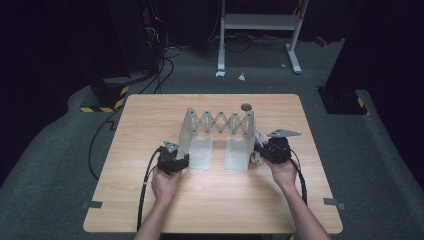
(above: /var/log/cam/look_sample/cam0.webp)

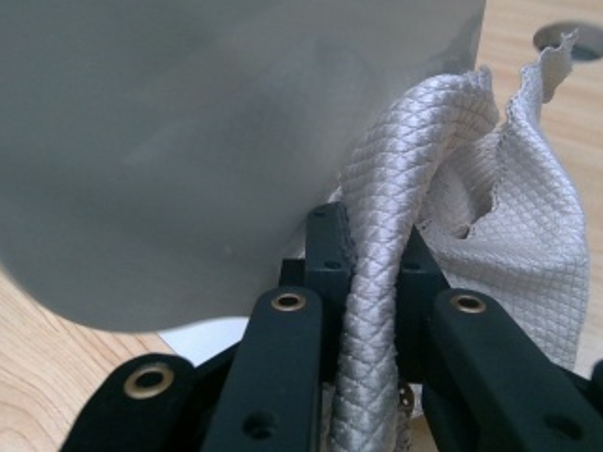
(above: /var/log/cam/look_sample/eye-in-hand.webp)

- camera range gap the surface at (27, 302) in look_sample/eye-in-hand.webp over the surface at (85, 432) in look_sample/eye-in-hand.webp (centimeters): 17.7
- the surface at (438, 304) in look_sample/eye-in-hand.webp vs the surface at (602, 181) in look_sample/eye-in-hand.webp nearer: surface at (438, 304) in look_sample/eye-in-hand.webp
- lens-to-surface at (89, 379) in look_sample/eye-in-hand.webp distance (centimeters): 19.5
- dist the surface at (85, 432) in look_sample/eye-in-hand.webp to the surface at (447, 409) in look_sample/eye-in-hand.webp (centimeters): 5.3
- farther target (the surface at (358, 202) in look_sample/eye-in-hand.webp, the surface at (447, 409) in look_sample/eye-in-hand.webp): surface at (358, 202) in look_sample/eye-in-hand.webp
